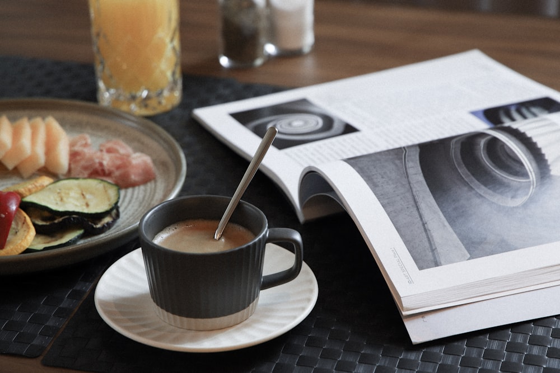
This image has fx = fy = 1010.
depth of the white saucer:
64.6 cm.
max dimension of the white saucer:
14.2 cm.
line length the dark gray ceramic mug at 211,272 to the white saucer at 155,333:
5.6 cm.
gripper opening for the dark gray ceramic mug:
8.5 cm.
